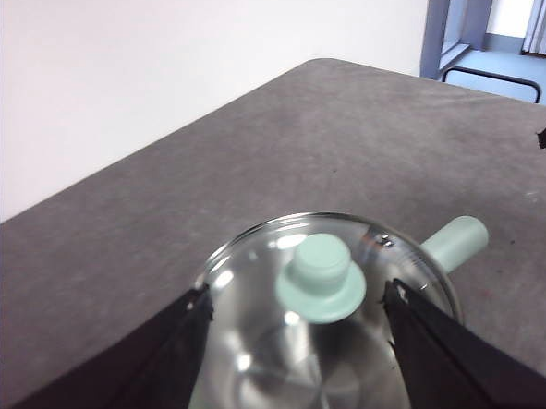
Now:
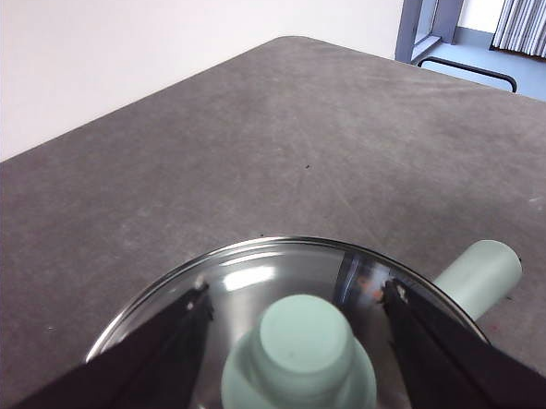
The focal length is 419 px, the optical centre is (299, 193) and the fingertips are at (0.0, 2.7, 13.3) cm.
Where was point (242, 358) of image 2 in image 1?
[288, 270]
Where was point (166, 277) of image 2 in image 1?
[240, 235]
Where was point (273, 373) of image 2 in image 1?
[305, 271]
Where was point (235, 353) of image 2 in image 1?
[284, 270]
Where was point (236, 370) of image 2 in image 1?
[285, 278]
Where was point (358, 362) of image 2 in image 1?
[354, 269]
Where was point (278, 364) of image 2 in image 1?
[308, 264]
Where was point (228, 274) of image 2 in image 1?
[278, 238]
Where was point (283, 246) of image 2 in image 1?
[312, 219]
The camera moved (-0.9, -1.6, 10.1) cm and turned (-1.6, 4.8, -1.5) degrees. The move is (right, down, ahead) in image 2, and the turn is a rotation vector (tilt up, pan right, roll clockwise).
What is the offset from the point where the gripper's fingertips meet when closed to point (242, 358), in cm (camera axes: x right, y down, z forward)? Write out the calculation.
In image 1: (288, 270)
Lens distortion: small
Without the rotation = (288, 270) rotated by (1.6, -4.8, 1.5) degrees = (251, 258)
Parallax in y = 258 − 358 = -100 px
Pixels from centre = 258 − 193 = 65 px
Depth = (focal length × move down − pixels from centre × move ahead) ÷ parallax = (419 × (-1.6) − 65 × 10.1) ÷ (-100) = (-670.4 − 656.5) ÷ (-100) = -1326.9 ÷ (-100) = 13.3 cm
Right of the camera = (x − centre x) × depth ÷ focal length = (242 − 299) × 13.3 ÷ 419 = -1.8 cm
Down from the camera = (y − centre y) × depth ÷ focal length = (358 − 193) × 13.3 ÷ 419 = 5.2 cm
Offset = (right, down, depth) − fingertips = (-1.8, 5.2, 13.3) − (0.0, 2.7, 13.3) = (-1.8, 2.5, 0.0) cm
Is that point where the fingertips would close? no
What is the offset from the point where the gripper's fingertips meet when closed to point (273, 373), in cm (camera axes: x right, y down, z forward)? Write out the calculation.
In image 1: (305, 271)
Lens distortion: small
Without the rotation = (305, 271) rotated by (1.6, -4.8, 1.5) degrees = (268, 259)
Parallax in y = 259 − 373 = -114 px
Pixels from centre = 259 − 193 = 66 px
Depth = (focal length × move down − pixels from centre × move ahead) ÷ parallax = (419 × (-1.6) − 66 × 10.1) ÷ (-114) = (-670.4 − 666.6) ÷ (-114) = -1337 ÷ (-114) = 11.7 cm
Right of the camera = (x − centre x) × depth ÷ focal length = (273 − 299) × 11.7 ÷ 419 = -0.7 cm
Down from the camera = (y − centre y) × depth ÷ focal length = (373 − 193) × 11.7 ÷ 419 = 5.0 cm
Offset = (right, down, depth) − fingertips = (-0.7, 5.0, 11.7) − (0.0, 2.7, 13.3) = (-0.7, 2.3, -1.6) cm
Is that point where the fingertips would close? maybe
